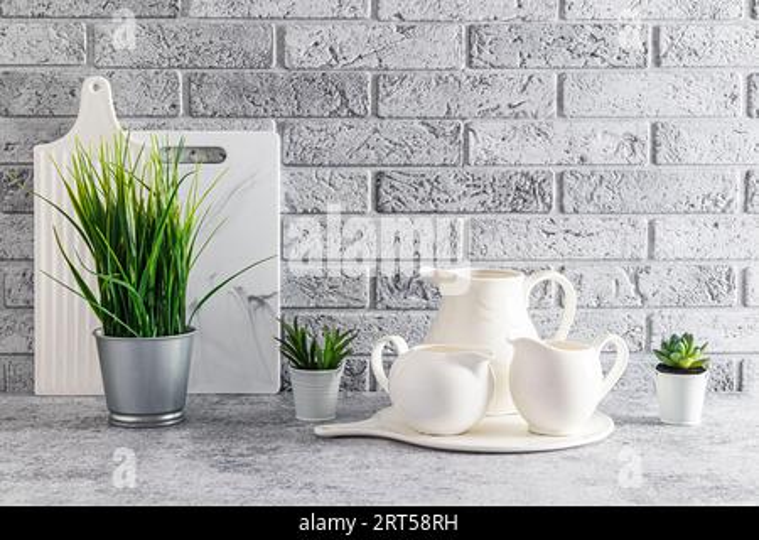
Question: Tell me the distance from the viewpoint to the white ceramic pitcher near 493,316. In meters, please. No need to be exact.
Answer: 1.9

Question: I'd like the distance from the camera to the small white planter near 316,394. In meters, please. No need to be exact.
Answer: 1.9

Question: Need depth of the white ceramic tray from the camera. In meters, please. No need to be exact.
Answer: 1.8

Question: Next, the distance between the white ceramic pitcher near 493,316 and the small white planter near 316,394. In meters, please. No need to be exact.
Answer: 0.2

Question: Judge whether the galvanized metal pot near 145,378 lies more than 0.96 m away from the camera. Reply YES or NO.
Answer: YES.

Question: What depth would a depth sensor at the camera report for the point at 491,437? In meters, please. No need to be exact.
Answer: 1.8

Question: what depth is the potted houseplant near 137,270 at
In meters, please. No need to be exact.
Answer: 1.9

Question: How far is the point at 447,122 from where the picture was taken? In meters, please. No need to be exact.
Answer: 2.1

